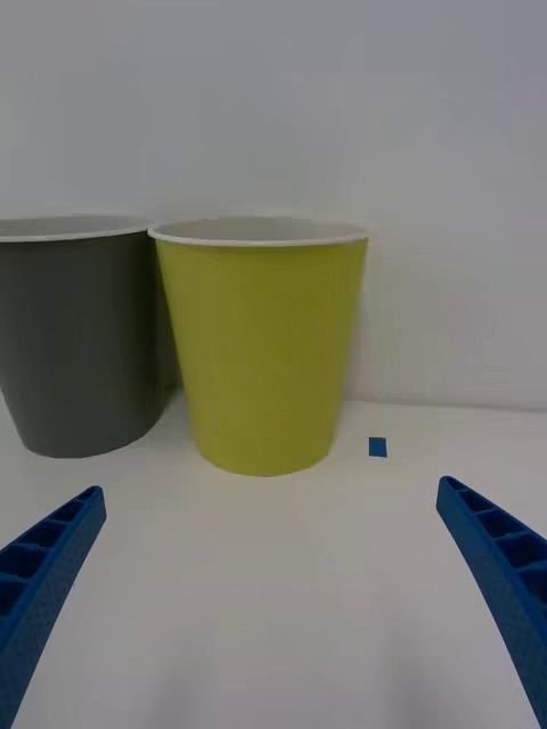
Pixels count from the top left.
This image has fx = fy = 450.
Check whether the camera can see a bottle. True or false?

false

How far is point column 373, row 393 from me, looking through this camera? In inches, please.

22.9 in

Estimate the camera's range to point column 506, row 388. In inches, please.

21.8 in

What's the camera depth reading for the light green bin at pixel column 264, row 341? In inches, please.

14.6 in

